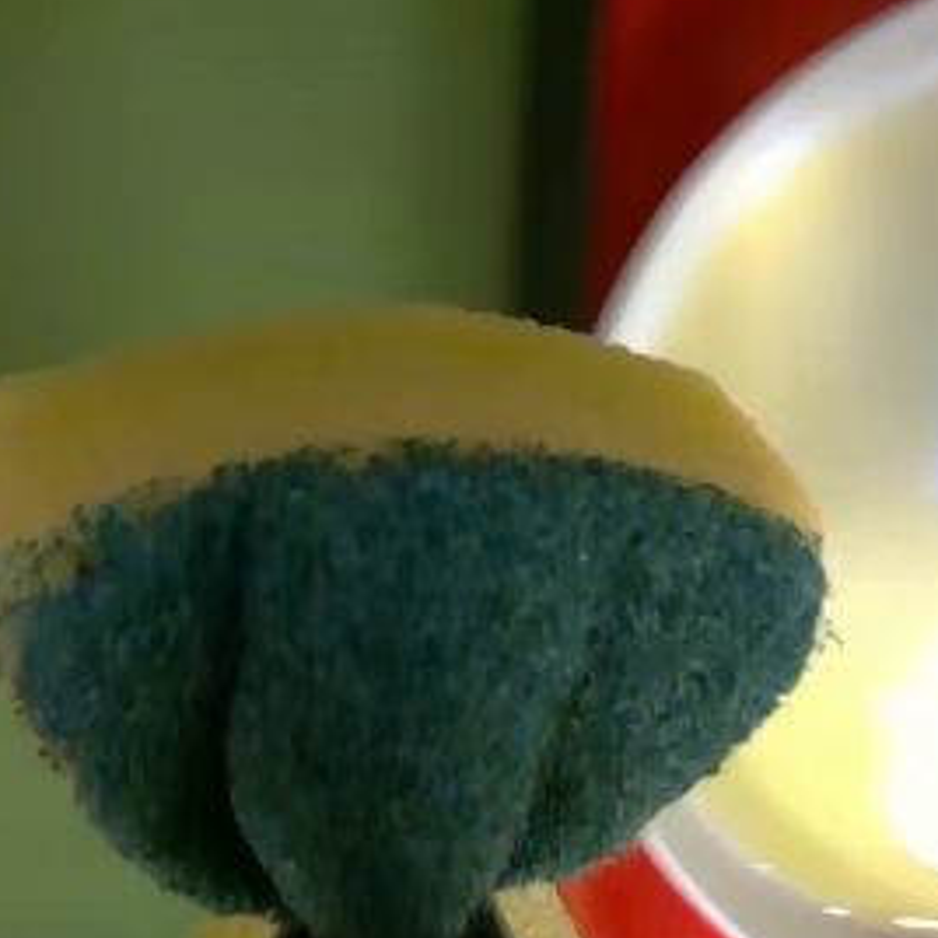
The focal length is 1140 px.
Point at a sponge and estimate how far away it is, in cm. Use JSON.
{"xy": [383, 568], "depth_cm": 6.8}
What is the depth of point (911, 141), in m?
0.20
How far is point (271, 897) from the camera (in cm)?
8.0
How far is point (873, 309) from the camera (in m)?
0.20
